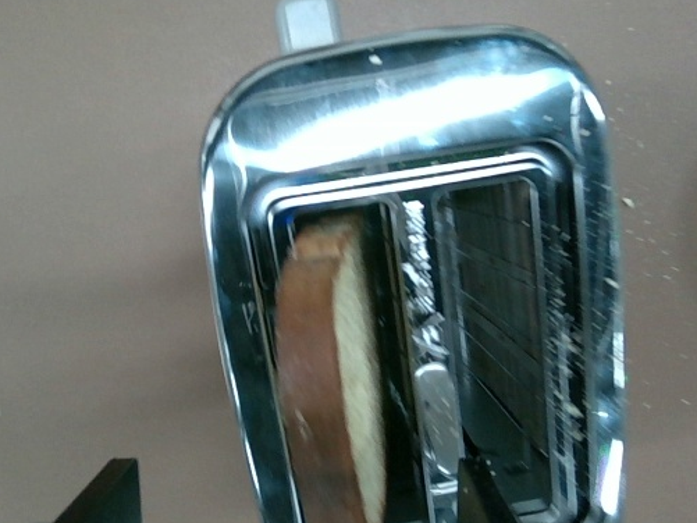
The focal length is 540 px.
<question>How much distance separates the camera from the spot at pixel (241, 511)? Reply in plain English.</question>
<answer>Approximately 40.4 centimetres.</answer>
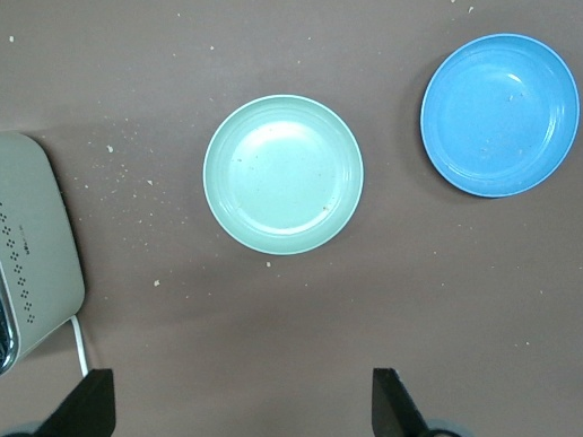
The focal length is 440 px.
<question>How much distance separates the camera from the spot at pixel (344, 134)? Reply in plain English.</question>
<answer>Approximately 53.8 centimetres.</answer>
